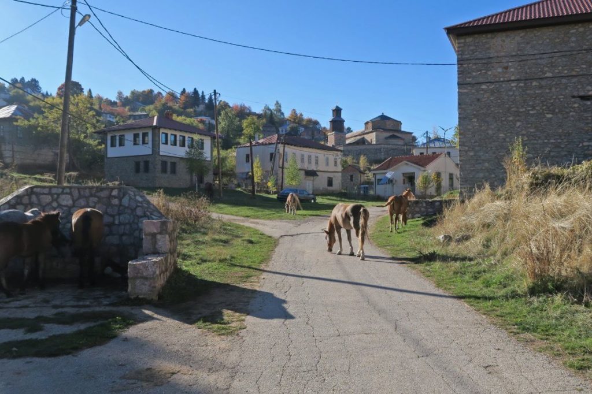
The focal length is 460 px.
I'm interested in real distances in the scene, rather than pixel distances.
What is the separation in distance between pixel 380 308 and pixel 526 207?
5687mm

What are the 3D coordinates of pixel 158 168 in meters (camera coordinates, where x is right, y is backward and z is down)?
(-14.89, -50.09, -3.10)

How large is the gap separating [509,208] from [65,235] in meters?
10.6

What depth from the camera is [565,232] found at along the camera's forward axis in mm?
8234

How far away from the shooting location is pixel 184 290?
27.8ft

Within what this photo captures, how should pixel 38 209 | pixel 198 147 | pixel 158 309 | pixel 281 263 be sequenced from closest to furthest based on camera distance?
pixel 158 309 < pixel 38 209 < pixel 281 263 < pixel 198 147

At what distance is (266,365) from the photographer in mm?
4801

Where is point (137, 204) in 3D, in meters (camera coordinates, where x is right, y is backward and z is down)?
(-3.55, -10.34, 0.16)

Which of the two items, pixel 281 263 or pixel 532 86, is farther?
pixel 532 86

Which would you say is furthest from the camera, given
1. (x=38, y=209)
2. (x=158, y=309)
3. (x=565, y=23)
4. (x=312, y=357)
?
(x=565, y=23)

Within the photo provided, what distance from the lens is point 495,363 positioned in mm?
4816

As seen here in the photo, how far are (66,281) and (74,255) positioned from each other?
0.56 meters

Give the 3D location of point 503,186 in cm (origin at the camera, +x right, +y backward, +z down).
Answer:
(901, -2008, -44)

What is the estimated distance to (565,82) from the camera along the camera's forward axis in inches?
781

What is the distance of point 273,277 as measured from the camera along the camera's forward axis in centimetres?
1003

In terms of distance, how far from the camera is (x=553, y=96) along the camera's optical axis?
2008 centimetres

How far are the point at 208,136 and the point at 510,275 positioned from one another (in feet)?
168

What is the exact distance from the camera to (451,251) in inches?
467

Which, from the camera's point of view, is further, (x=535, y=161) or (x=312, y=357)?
(x=535, y=161)

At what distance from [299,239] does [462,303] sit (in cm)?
1067

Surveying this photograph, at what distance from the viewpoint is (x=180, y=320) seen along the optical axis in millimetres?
6609

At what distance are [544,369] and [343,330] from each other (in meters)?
2.32
